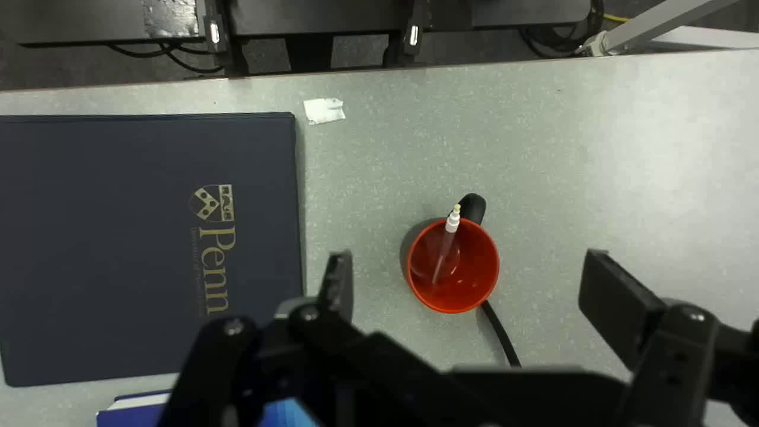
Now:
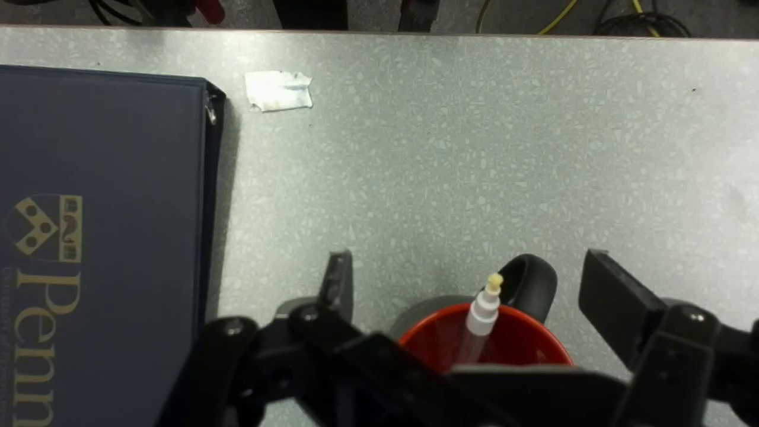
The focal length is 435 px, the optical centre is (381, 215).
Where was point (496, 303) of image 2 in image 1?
[458, 217]
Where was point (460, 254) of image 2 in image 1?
[436, 195]
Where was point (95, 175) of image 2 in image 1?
[237, 172]
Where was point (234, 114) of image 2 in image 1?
[300, 127]
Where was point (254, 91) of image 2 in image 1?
[310, 112]
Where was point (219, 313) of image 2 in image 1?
[305, 242]
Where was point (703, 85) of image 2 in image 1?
[564, 86]
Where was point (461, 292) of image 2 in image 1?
[438, 216]
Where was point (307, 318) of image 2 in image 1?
on the gripper
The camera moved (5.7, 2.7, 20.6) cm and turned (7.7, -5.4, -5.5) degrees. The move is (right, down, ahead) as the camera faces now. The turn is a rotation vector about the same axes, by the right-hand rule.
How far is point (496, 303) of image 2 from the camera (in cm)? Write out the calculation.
Same point in image 1: (458, 217)
Lens distortion: small
Without the rotation = (458, 217) rotated by (-7.7, 5.4, 5.5) degrees = (499, 286)
Disparity in y = 286 − 303 = -17 px
Pixels from centre = 286 − 215 = 71 px
Depth = (focal length × move down − pixels from centre × move ahead) ÷ disparity = (435 × 2.7 − 71 × 20.6) ÷ (-17) = (1174.5 − 1462.6) ÷ (-17) = -288.1 ÷ (-17) = 16.9 cm
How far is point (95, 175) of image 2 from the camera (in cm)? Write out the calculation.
Same point in image 1: (237, 172)
Lens distortion: small
Without the rotation = (237, 172) rotated by (-7.7, 5.4, 5.5) degrees = (284, 220)
Disparity in x = 284 − 95 = 189 px
Pixels from centre = 284 − 381 = -97 px
Depth = (focal length × move right − pixels from centre × move ahead) ÷ disparity = (435 × 5.7 − (-97) × 20.6) ÷ 189 = (2479.5 − (-1998.2)) ÷ 189 = 4477.7 ÷ 189 = 23.7 cm
